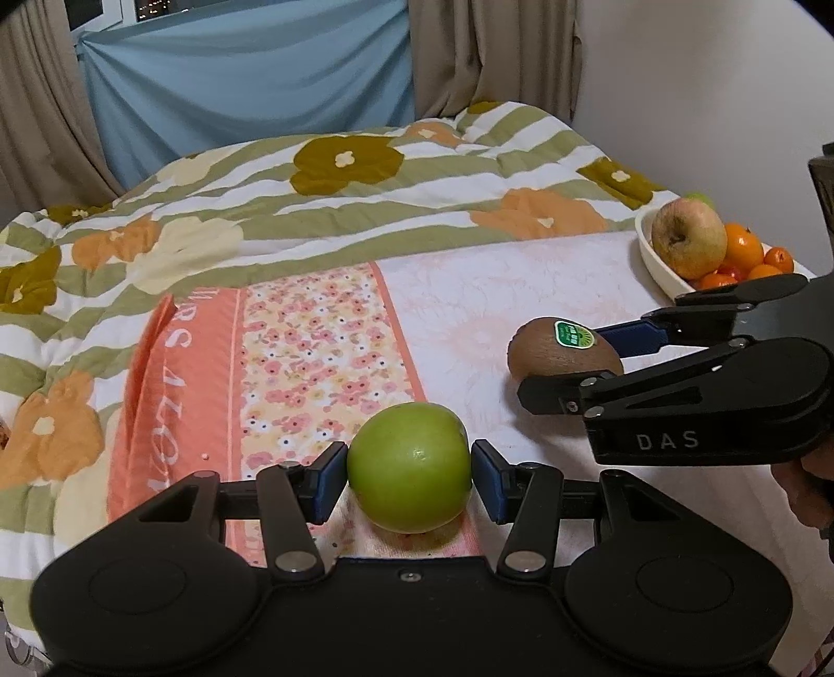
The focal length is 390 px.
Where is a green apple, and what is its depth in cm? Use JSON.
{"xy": [409, 467], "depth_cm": 12.8}
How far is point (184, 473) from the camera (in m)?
0.183
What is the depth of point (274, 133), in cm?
116.1
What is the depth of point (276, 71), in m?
1.003
